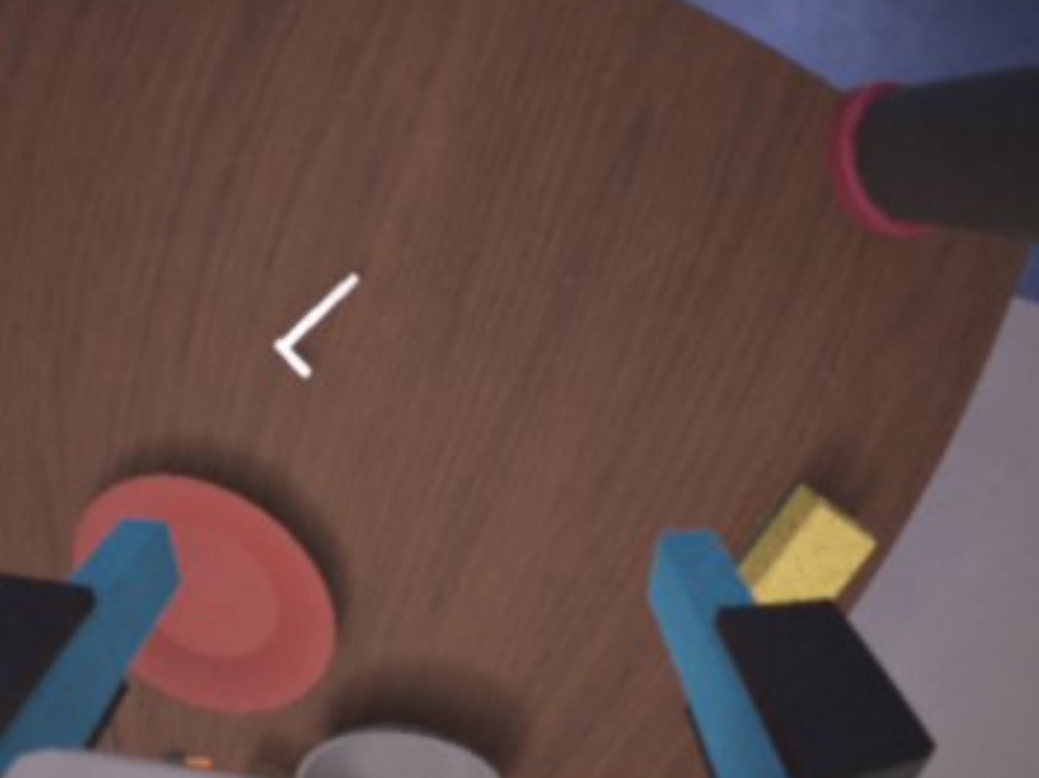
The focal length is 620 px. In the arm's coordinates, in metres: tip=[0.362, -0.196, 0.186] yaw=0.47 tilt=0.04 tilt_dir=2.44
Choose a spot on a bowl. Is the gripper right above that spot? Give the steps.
Bowl: at (399, 761)
Going straight down, the gripper lands at: (446, 347)
Offset right in the image: about -0.035 m
Offset up in the image: about -0.316 m
Image right, in the arm's axes = (cos(yaw), sin(yaw)) = (cos(0.47), sin(0.47)) = (0.892, 0.453)
Image up, in the arm's axes = (-sin(yaw), cos(yaw)) = (-0.453, 0.892)
Move = offset right * image right + offset up * image up = -0.035 * (0.892, 0.453) + (-0.316) * (-0.453, 0.892) = (0.112, -0.298) m
Goal = tip + move = (0.362, -0.196) + (0.112, -0.298) = (0.474, -0.494) m
Length of the move = sqrt(0.112^2 + (-0.298)^2) = 0.318 m
Lined up (within 0.02 m)? 0.318 >= 0.02, so no
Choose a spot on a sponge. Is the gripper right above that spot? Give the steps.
Sponge: at (803, 548)
Going straight down, the gripper lands at: (446, 347)
Offset right in the image: about 0.211 m
Offset up in the image: about -0.104 m
Image right, in the arm's axes = (cos(yaw), sin(yaw)) = (cos(0.47), sin(0.47)) = (0.892, 0.453)
Image up, in the arm's axes = (-sin(yaw), cos(yaw)) = (-0.453, 0.892)
Move = offset right * image right + offset up * image up = 0.211 * (0.892, 0.453) + (-0.104) * (-0.453, 0.892) = (0.235, 0.003) m
Goal = tip + move = (0.362, -0.196) + (0.235, 0.003) = (0.597, -0.193) m
Length of the move = sqrt(0.235^2 + 0.003^2) = 0.235 m
Lined up (within 0.02 m)? 0.235 >= 0.02, so no
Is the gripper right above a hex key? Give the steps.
Hex key: at (311, 320)
Going straight down, the gripper lands at: (446, 347)
Offset right in the image: about -0.071 m
Offset up in the image: about 0.016 m
Image right, in the arm's axes = (cos(yaw), sin(yaw)) = (cos(0.47), sin(0.47)) = (0.892, 0.453)
Image up, in the arm's axes = (-sin(yaw), cos(yaw)) = (-0.453, 0.892)
Move = offset right * image right + offset up * image up = -0.071 * (0.892, 0.453) + 0.016 * (-0.453, 0.892) = (-0.071, -0.018) m
Goal = tip + move = (0.362, -0.196) + (-0.071, -0.018) = (0.291, -0.214) m
Length of the move = sqrt((-0.071)^2 + (-0.018)^2) = 0.073 m
Lined up (within 0.02 m)? 0.073 >= 0.02, so no
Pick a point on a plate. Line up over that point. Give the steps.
Plate: at (226, 601)
Going straight down, the gripper lands at: (446, 347)
Offset right in the image: about -0.145 m
Offset up in the image: about -0.168 m
Image right, in the arm's axes = (cos(yaw), sin(yaw)) = (cos(0.47), sin(0.47)) = (0.892, 0.453)
Image up, in the arm's axes = (-sin(yaw), cos(yaw)) = (-0.453, 0.892)
Move = offset right * image right + offset up * image up = -0.145 * (0.892, 0.453) + (-0.168) * (-0.453, 0.892) = (-0.053, -0.216) m
Goal = tip + move = (0.362, -0.196) + (-0.053, -0.216) = (0.309, -0.412) m
Length of the move = sqrt((-0.053)^2 + (-0.216)^2) = 0.222 m
Lined up before moving (within 0.02 m)? 0.222 >= 0.02, so no
